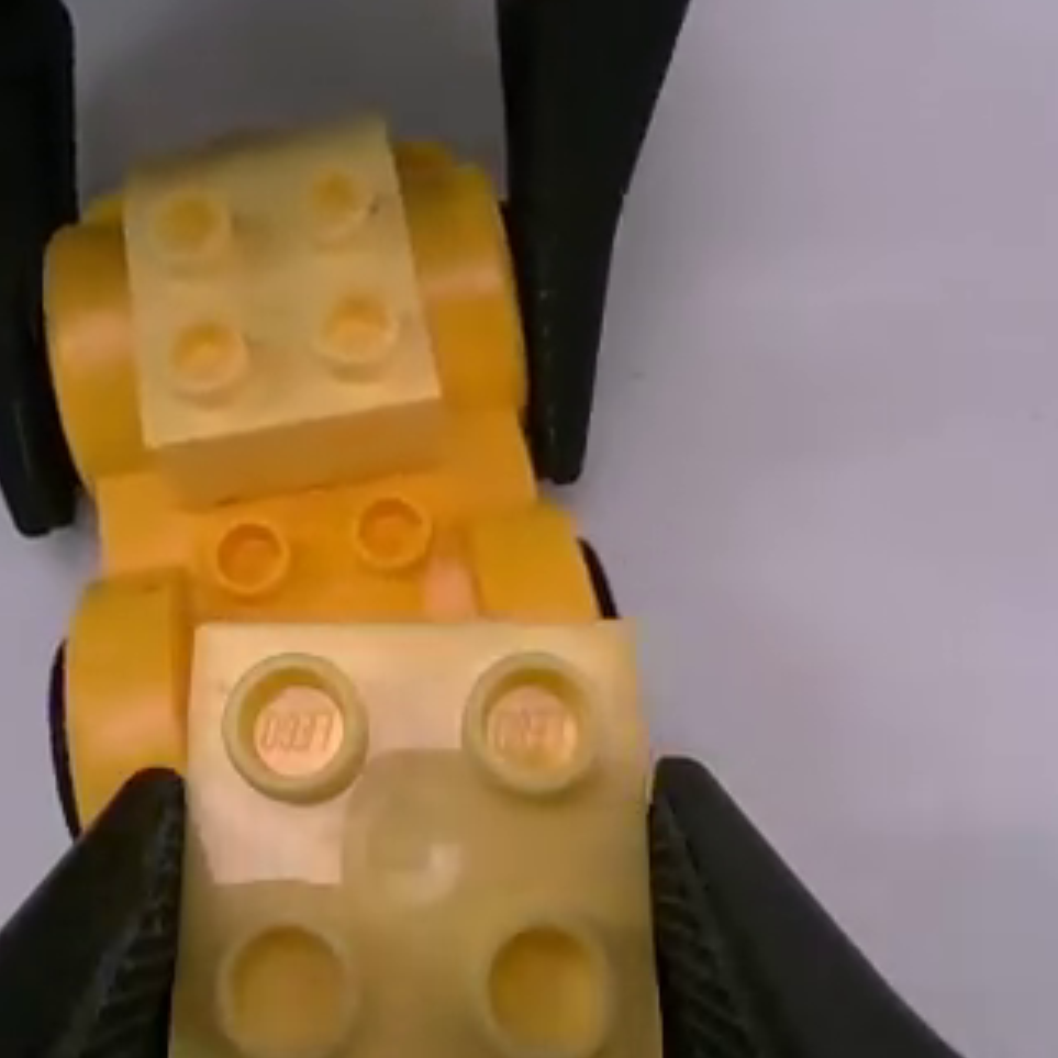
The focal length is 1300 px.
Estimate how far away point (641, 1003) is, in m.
0.083
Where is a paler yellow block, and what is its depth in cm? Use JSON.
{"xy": [416, 937], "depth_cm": 8.4}
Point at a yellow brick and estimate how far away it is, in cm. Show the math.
Pixel: (285, 351)
Opposite edges: (248, 143), (303, 485)
Size in the image = sqrt((303 - 248)^2 + (485 - 143)^2) = 346 px
Physical size ≈ 4.0 cm
Distance = focal length * physical size / size in the image = 1300 * 4.0 / 346 = 15.0 cm
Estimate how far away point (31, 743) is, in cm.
15.8
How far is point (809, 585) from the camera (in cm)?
16.3
